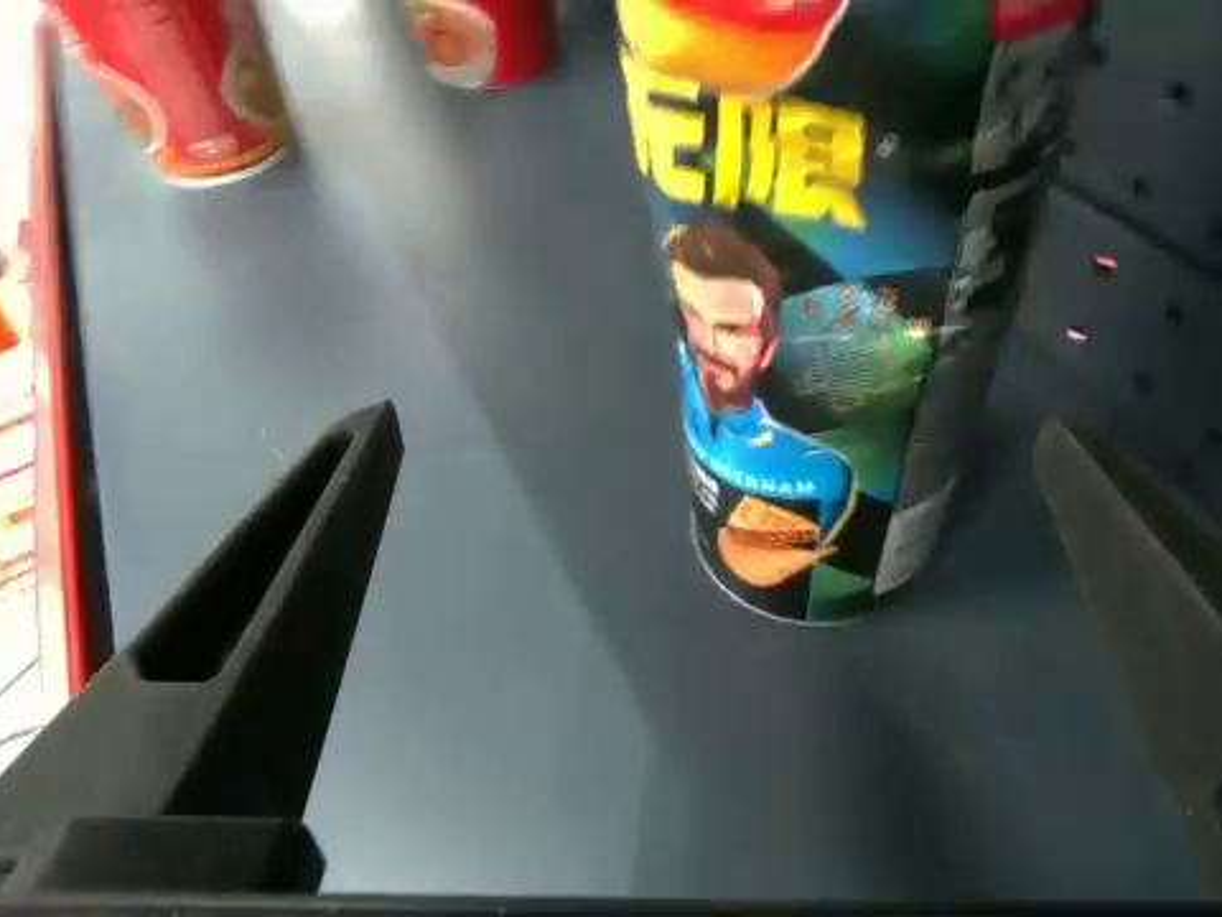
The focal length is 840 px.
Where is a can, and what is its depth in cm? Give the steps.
Position in the image: (174, 52)
Edge pixels: (111, 101), (266, 52)
Size in the image = sqrt((266 - 111)^2 + (101 - 52)^2) = 163 px
Real size ≈ 6.7 cm
Depth = focal length * real size / size in the image = 840 * 6.7 / 163 = 34.5 cm
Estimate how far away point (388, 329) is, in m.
0.330
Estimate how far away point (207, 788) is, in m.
0.069
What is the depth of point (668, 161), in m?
0.131
